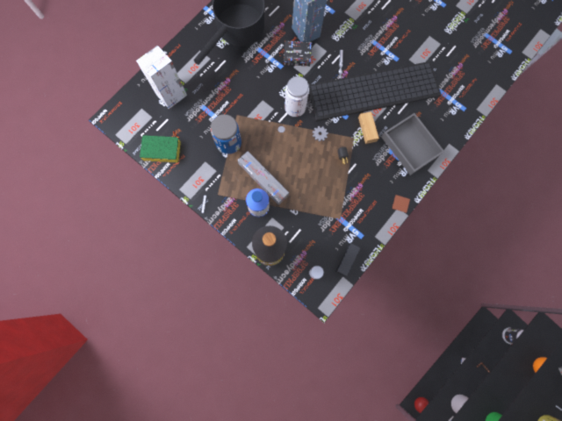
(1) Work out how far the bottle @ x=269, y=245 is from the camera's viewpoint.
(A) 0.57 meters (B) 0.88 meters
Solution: B
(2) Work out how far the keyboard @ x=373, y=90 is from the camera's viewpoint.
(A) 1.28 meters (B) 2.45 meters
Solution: A
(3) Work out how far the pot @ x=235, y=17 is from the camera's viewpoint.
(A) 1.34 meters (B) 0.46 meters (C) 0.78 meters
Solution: A
